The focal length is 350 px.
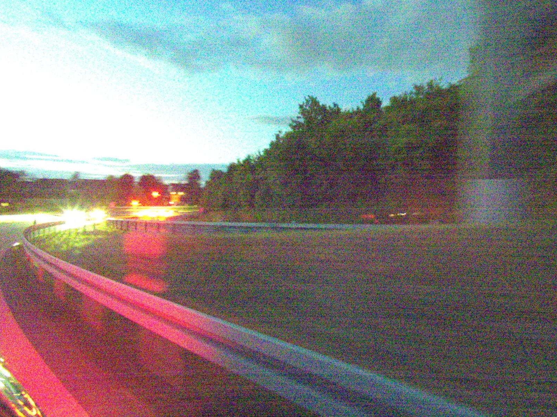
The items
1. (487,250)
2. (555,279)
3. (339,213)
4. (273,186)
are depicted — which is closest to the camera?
(555,279)

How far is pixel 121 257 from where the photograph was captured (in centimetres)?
918

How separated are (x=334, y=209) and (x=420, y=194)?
23.7 ft

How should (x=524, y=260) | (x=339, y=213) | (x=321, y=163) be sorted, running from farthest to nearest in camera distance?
(x=321, y=163), (x=339, y=213), (x=524, y=260)

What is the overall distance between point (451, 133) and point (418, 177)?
6.08 m

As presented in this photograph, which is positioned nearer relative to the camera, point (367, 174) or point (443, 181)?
point (443, 181)

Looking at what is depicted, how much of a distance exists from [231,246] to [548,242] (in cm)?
535

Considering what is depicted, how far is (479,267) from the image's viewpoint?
159 inches

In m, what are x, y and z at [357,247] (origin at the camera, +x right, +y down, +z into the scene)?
(1.22, 0.59, 5.37)

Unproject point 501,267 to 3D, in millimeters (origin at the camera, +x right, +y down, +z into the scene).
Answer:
(2568, 653, 3972)

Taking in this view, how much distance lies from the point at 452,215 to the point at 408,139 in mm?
7594

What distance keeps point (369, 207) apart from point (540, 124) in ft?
53.5

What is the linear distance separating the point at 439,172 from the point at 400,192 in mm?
4010

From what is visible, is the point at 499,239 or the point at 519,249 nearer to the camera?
the point at 519,249

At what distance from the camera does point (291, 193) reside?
3535 cm

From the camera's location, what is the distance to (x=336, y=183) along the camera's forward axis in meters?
30.6

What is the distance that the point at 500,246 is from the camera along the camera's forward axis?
170 inches

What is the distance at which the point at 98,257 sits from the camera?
32.2ft

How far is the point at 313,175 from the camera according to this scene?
103 feet

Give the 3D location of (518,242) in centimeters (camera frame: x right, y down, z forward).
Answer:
(297, 41, 428)

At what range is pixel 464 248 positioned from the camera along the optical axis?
14.9 feet

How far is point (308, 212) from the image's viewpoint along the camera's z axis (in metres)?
32.8

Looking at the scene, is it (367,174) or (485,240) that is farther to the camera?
(367,174)
